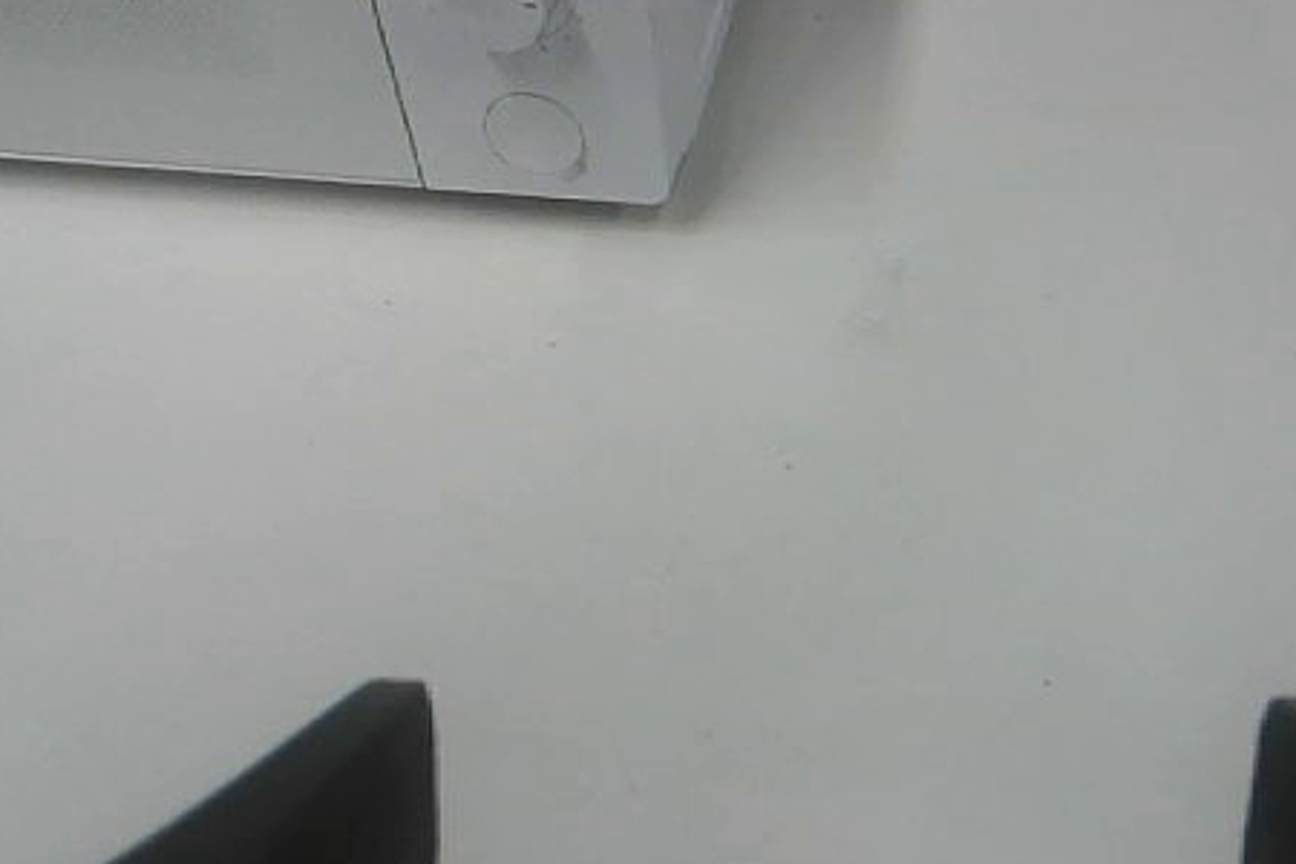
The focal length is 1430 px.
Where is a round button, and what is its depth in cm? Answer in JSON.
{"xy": [531, 131], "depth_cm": 51.1}
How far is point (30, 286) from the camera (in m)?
0.52
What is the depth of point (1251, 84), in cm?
60.3
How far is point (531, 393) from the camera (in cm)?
48.3
